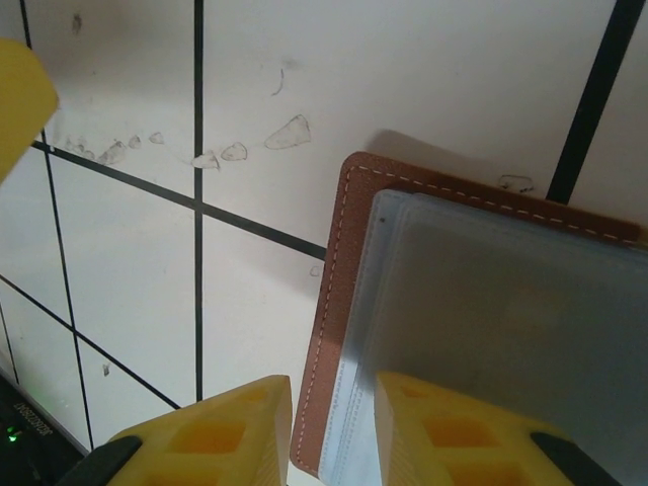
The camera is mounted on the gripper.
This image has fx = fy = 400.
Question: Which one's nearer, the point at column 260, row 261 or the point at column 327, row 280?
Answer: the point at column 327, row 280

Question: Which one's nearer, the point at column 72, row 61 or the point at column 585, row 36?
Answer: the point at column 585, row 36

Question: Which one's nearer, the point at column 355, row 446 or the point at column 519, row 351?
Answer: the point at column 519, row 351

